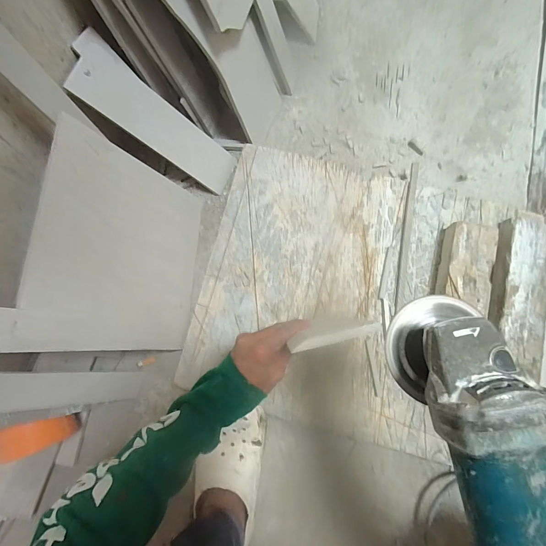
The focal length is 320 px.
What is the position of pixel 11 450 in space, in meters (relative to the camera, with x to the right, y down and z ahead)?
(-0.361, 0.246, 0.438)

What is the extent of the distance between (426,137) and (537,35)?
1.248 feet

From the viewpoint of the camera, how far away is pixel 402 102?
2.303ft

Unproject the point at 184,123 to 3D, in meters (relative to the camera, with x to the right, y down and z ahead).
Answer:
(-0.167, -0.281, 0.597)

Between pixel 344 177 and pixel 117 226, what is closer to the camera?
pixel 117 226

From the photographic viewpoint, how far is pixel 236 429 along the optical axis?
521 millimetres

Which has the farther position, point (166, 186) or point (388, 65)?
point (388, 65)

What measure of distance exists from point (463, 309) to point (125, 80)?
59.5cm

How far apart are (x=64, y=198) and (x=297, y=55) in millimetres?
590

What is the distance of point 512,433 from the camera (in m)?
0.199

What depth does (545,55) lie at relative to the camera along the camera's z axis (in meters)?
0.711

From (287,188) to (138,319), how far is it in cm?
36.2

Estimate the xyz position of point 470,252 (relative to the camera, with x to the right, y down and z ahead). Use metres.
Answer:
(0.339, -0.036, 0.544)

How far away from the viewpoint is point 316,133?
2.262ft

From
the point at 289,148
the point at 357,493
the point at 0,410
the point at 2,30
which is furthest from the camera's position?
the point at 289,148

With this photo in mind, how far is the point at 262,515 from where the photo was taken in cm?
55.4

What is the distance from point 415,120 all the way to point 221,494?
31.33 inches

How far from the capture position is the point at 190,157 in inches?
24.34

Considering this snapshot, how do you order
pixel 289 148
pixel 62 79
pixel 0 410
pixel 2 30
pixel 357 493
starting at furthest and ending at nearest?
pixel 289 148
pixel 357 493
pixel 62 79
pixel 0 410
pixel 2 30

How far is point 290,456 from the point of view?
1.860ft

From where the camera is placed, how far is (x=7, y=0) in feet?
1.288

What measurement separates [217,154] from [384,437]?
612 millimetres

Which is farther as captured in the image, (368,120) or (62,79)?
(368,120)
